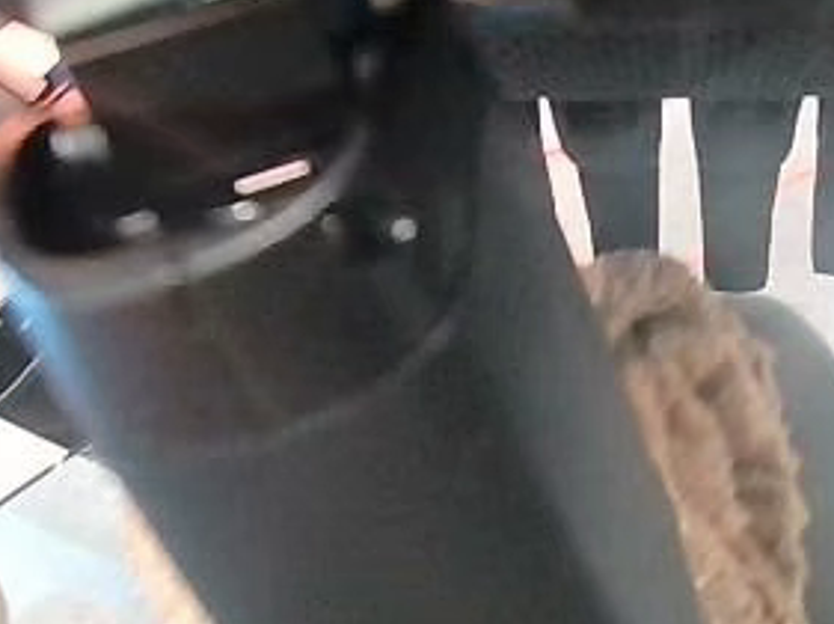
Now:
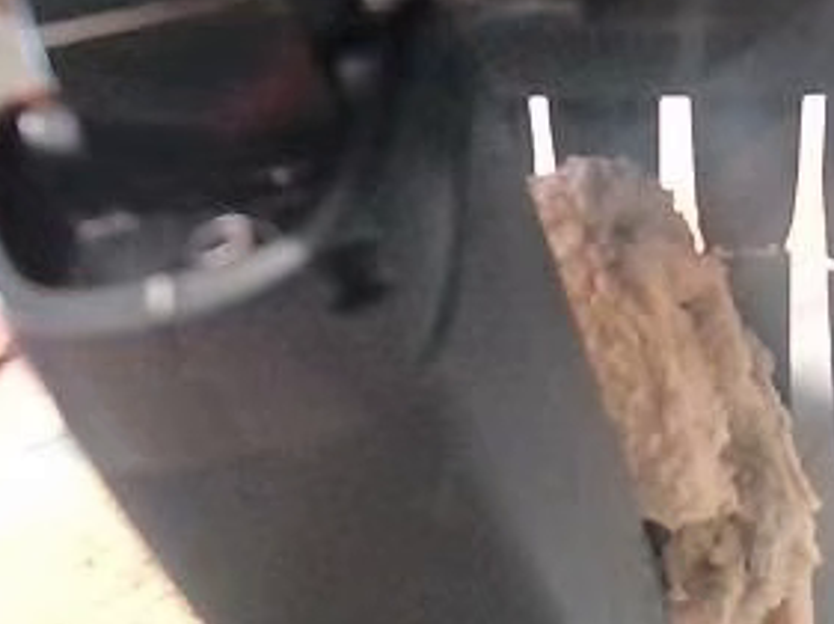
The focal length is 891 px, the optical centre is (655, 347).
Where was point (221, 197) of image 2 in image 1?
on the gripper
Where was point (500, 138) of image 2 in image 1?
on the gripper
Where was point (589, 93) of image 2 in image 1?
on the gripper
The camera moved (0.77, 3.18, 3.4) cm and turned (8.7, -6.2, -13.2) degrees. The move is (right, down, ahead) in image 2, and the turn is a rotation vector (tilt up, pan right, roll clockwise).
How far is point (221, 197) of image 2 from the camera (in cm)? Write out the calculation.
Same point in image 1: it moves with the camera, so can't triangulate
Depth ≈ 5.3 cm
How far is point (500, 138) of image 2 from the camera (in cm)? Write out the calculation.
Same point in image 1: it moves with the camera, so can't triangulate
Depth ≈ 6.0 cm
